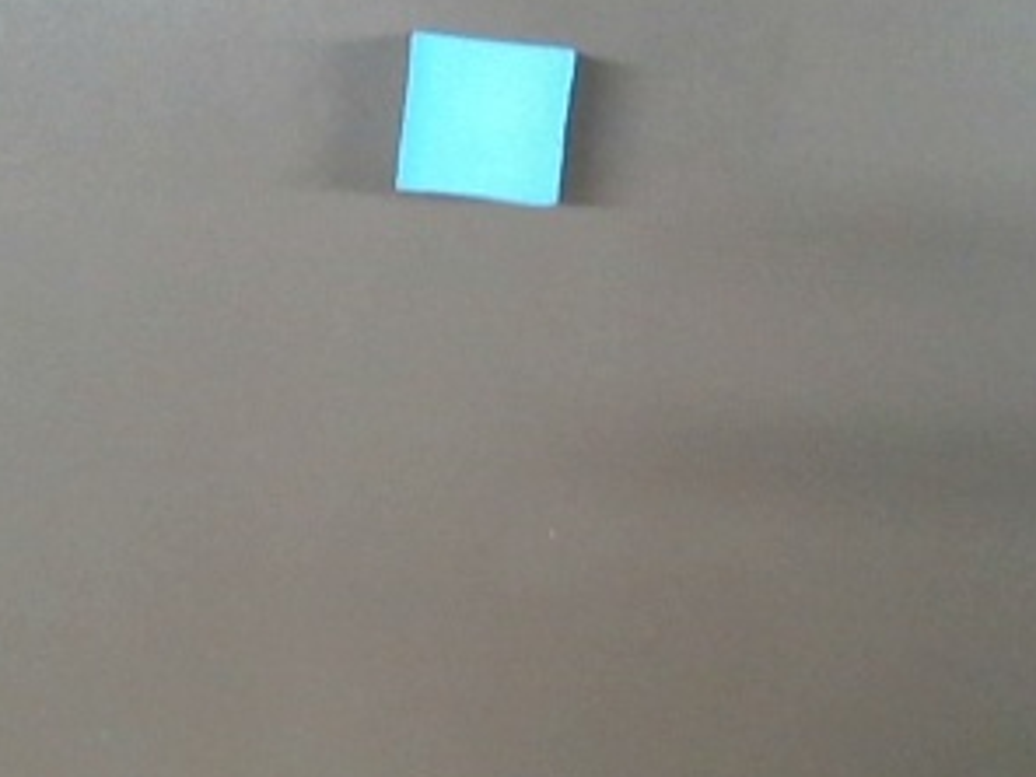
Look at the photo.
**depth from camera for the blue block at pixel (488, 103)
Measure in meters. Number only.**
0.502

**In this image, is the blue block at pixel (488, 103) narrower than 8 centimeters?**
Yes

